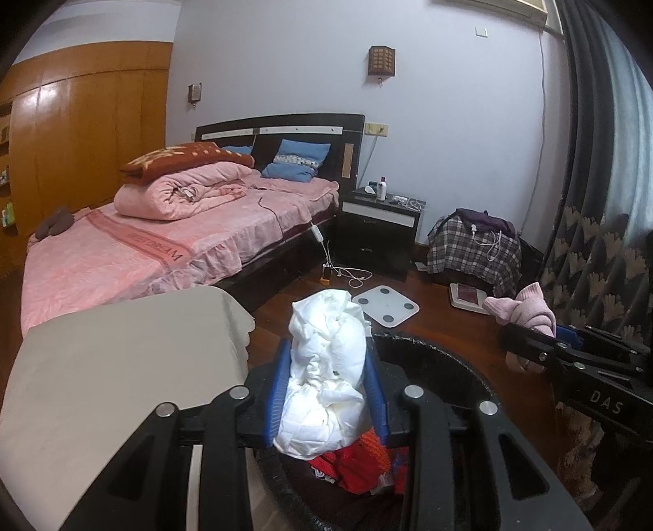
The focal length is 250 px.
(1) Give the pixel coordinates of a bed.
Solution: [161, 246]
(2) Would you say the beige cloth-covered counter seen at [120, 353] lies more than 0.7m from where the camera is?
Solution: Nope
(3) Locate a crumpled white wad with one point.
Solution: [326, 370]
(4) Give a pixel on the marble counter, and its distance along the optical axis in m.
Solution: No marble counter in view
